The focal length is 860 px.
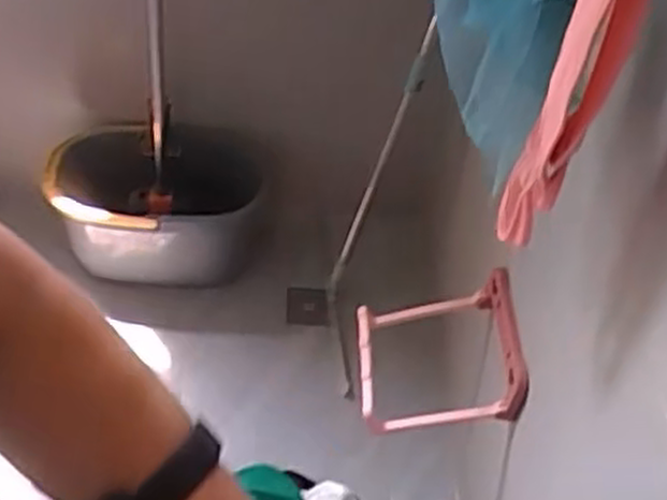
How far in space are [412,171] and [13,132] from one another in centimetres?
78.3

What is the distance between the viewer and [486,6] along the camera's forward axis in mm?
833

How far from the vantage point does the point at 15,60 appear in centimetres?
160.5

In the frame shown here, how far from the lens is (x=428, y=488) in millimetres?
1605

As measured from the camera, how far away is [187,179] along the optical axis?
1.603 meters

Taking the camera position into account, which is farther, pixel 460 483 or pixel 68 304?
pixel 460 483

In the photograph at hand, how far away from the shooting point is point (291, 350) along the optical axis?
1686 millimetres

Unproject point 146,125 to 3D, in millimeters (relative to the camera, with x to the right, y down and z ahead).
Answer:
(-356, -239, 1609)

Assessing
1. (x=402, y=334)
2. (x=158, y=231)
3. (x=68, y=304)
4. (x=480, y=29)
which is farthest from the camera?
(x=158, y=231)

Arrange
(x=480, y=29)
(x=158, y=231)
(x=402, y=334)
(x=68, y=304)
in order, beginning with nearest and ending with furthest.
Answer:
(x=68, y=304) < (x=480, y=29) < (x=402, y=334) < (x=158, y=231)

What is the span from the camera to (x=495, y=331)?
4.368 feet

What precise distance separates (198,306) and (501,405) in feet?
2.307

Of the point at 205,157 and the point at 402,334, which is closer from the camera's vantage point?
the point at 402,334

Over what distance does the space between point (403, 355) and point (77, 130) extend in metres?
0.777

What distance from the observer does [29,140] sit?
1.649 metres

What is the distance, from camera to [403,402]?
1.414 meters

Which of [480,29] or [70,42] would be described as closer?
[480,29]

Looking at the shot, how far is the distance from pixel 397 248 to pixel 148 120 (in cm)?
54.4

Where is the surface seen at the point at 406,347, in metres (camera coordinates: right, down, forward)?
(0.119, 0.158, 1.408)

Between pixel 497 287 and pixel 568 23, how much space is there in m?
0.622

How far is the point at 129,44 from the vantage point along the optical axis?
152.2cm

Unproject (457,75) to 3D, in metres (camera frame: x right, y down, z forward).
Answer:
(0.126, -0.178, 0.877)

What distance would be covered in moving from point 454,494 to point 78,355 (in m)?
1.304
